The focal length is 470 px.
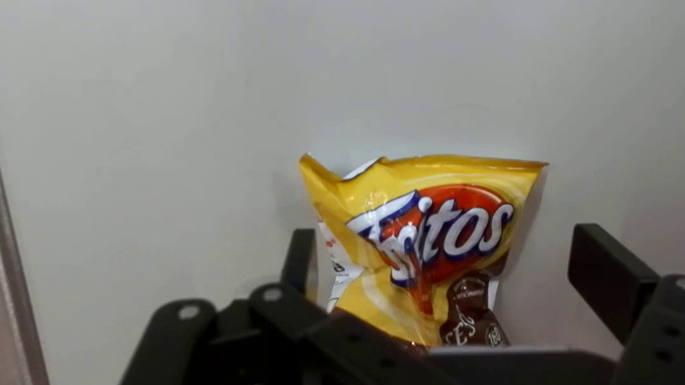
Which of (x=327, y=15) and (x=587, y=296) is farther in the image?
(x=327, y=15)

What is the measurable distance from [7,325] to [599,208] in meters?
0.35

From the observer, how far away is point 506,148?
0.809 ft

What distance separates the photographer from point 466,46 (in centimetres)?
23.2

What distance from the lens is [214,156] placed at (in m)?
0.25

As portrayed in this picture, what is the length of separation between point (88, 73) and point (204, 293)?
132 mm

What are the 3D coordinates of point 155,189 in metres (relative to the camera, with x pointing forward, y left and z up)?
(0.259, 0.101, 0.001)

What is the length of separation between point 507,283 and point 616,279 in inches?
5.78

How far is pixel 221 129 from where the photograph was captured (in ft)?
0.81

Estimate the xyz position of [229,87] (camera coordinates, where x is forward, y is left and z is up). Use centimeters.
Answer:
(24.1, 5.6, 5.3)

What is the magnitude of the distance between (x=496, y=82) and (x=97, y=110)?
0.20 meters

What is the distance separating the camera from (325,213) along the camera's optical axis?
0.23 metres

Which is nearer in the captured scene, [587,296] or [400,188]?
[587,296]

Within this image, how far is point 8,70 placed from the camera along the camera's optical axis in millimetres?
240

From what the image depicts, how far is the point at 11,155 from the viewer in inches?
10.04

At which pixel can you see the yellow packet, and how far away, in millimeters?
(421, 249), 226 millimeters

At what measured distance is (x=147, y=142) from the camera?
0.823ft
